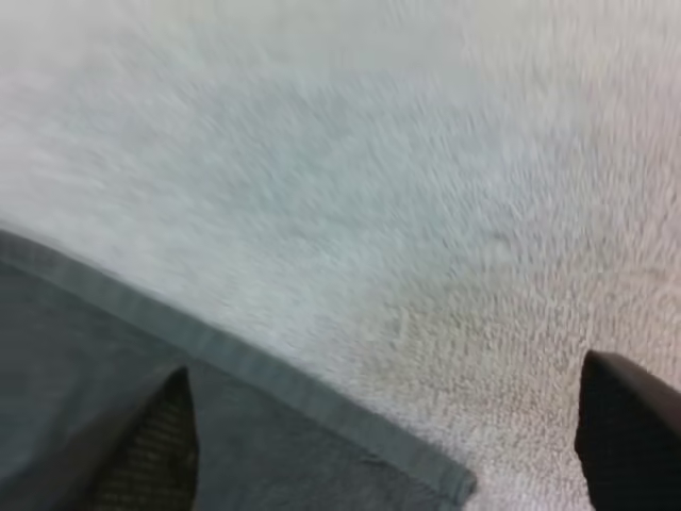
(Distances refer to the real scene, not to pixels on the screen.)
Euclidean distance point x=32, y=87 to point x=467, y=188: 19.9 centimetres.
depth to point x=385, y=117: 26.3 centimetres.
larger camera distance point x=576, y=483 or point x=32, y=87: Point x=32, y=87.
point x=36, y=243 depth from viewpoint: 27.9 centimetres.
